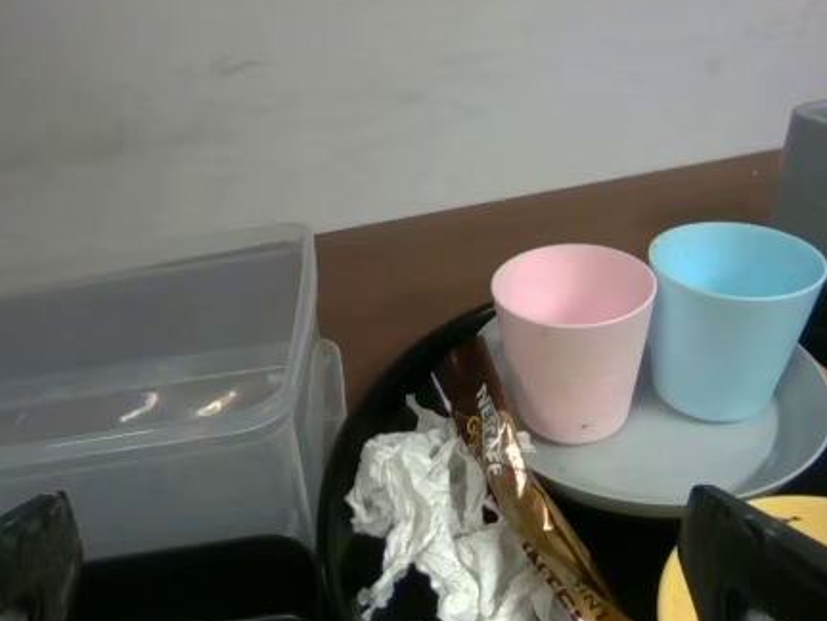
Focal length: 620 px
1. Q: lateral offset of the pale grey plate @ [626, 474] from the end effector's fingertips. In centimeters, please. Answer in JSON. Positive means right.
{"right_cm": 11.9}
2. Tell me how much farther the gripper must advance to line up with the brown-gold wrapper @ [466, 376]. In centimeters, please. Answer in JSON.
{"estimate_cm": 18.4}
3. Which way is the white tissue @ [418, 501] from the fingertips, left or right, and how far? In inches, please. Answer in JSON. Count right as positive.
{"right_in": 0.6}
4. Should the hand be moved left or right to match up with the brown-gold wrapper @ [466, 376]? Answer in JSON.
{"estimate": "right"}
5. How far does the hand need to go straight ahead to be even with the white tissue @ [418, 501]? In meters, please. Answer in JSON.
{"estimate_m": 0.135}
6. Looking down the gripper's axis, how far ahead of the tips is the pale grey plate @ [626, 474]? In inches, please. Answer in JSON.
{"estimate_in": 6.5}
